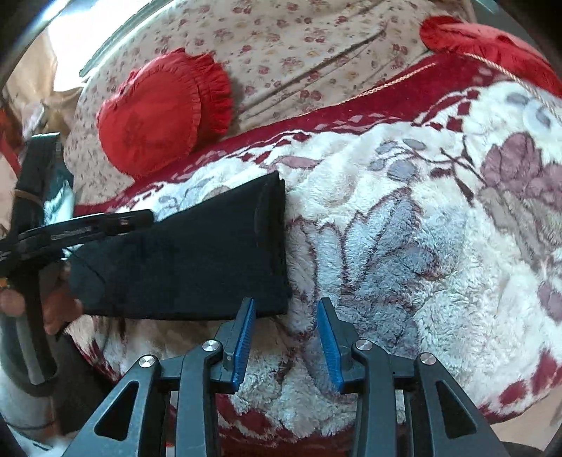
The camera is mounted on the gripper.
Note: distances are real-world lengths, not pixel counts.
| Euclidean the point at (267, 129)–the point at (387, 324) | 347 mm. |
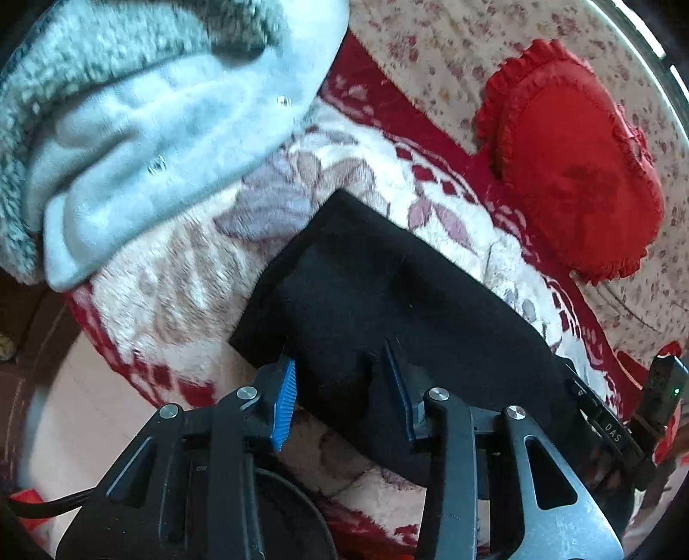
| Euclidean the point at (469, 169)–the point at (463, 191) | 58 mm. |
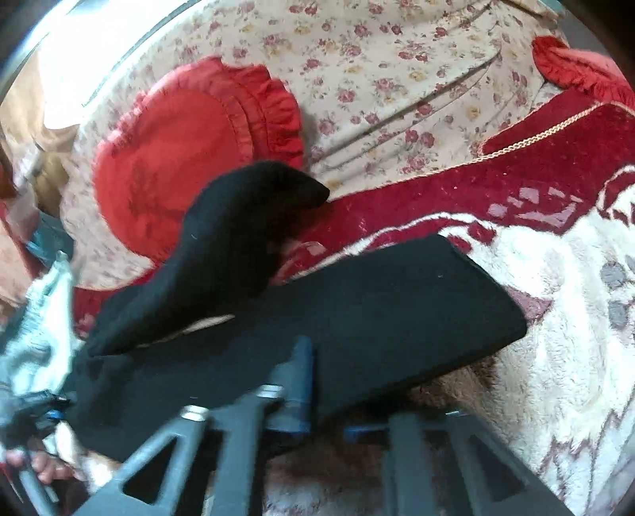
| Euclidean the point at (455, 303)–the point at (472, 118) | 351 mm. |
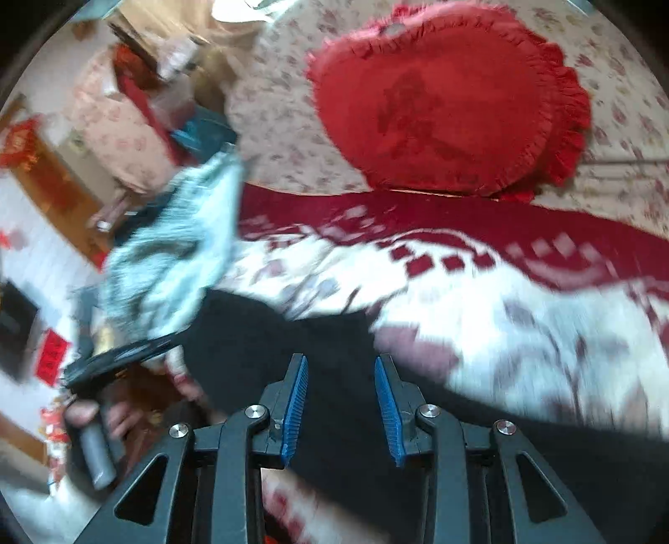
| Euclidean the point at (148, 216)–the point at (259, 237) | 251 mm. |
